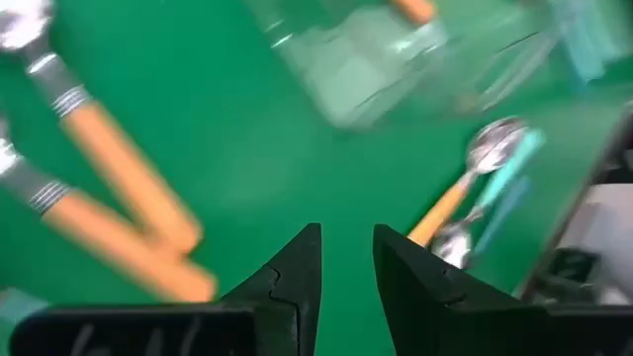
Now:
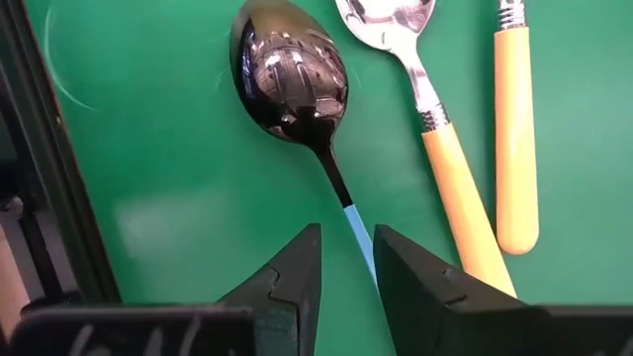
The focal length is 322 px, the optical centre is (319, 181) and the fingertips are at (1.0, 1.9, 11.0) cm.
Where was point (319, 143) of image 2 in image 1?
out of view
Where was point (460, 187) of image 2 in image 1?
[99, 231]
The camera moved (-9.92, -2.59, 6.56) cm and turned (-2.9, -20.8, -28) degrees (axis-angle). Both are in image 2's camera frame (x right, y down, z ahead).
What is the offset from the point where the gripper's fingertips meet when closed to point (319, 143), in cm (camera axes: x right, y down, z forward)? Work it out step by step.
Match in image 1: out of view, so can't triangulate
Depth ~ 12.1 cm
Right of the camera = (x - centre x) * depth / focal length = (319 - 319) * 12.1 / 322 = 0.0 cm
Down from the camera = (y - centre y) * depth / focal length = (143 - 181) * 12.1 / 322 = -1.4 cm
From the fingertips = (right, down, depth) - fingertips = (0.0, -1.4, 12.1) - (1.0, 1.9, 11.0) = (-1.0, -3.3, 1.1) cm
Would closing now pinch that exact spot? no
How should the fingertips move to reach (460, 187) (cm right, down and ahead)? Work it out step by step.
Match in image 1: (99, 231)
Lens distortion: small
Without the rotation = (99, 231) rotated by (2.9, 20.8, 28) degrees = (243, 142)
Parallax in x = 243 - 460 = -217 px
Pixels from centre = 243 - 319 = -76 px
Depth = (focal length * move right - pixels from centre * move ahead) / parallax = (322 * (-9.92) - (-76) * 6.56) / (-217) = (-3194.24 - (-498.56)) / (-217) = -2695.68 / (-217) = 12.4 cm
Right of the camera = (x - centre x) * depth / focal length = (460 - 319) * 12.4 / 322 = 5.4 cm
Down from the camera = (y - centre y) * depth / focal length = (187 - 181) * 12.4 / 322 = 0.2 cm
From the fingertips = (right, down, depth) - fingertips = (5.4, 0.2, 12.4) - (1.0, 1.9, 11.0) = (4.4, -1.7, 1.4) cm
Would closing now pinch that exact spot? no
